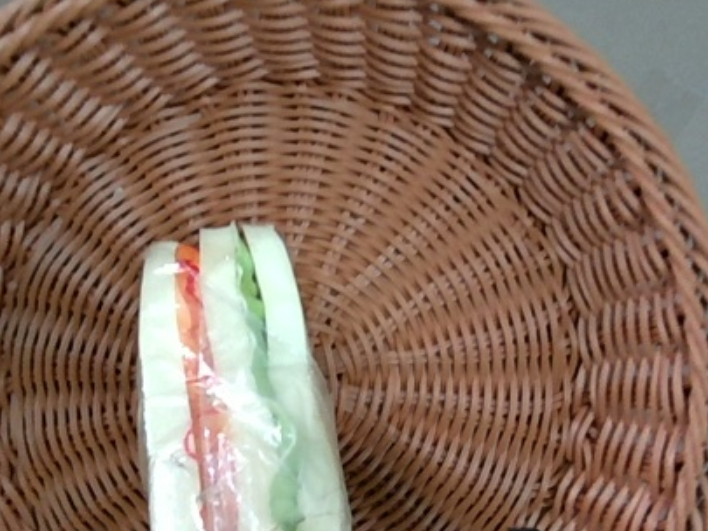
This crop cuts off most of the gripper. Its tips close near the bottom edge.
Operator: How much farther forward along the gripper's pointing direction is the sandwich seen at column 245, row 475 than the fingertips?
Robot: 0.011 m
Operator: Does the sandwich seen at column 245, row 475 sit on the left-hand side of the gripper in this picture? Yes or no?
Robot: yes
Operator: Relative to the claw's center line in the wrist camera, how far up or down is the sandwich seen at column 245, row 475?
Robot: 0.004 m up
